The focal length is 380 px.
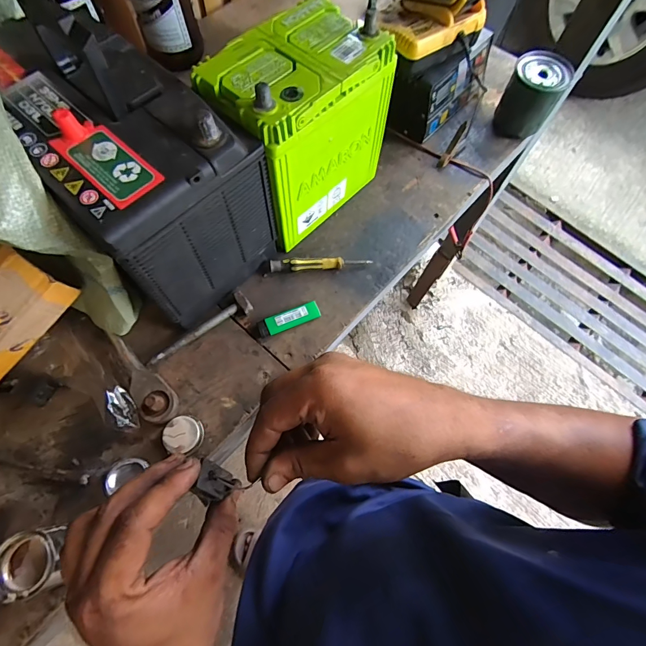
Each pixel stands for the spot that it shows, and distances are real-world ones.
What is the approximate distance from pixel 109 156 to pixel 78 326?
251 millimetres

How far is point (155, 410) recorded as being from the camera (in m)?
0.418

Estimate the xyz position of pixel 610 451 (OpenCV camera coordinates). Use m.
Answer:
(0.213, 0.095, 0.281)

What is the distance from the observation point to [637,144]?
5.698 feet

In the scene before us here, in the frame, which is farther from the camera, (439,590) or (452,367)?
(452,367)

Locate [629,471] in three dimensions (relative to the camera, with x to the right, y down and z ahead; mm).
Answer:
(223, 108, 275)

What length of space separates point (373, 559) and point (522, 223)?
5.176ft

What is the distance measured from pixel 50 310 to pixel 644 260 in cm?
199.6

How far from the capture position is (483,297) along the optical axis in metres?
1.421

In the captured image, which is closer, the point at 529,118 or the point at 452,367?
the point at 529,118

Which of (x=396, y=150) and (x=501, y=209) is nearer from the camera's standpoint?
(x=396, y=150)

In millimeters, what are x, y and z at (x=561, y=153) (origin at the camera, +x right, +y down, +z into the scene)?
(1047, -744, 1666)

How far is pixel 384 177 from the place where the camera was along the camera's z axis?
1.950 feet

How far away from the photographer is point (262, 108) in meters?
0.350

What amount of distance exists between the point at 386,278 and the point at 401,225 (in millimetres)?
89

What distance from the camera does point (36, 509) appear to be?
398 mm

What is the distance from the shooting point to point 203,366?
466mm

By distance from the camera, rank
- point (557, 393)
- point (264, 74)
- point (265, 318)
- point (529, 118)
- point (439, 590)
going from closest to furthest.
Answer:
point (439, 590), point (264, 74), point (265, 318), point (529, 118), point (557, 393)

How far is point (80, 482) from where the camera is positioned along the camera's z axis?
39.9cm

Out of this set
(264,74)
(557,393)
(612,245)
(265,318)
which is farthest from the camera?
(612,245)

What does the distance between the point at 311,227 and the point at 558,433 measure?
0.385m

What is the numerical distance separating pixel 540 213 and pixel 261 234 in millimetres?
1493

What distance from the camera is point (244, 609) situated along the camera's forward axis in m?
0.414
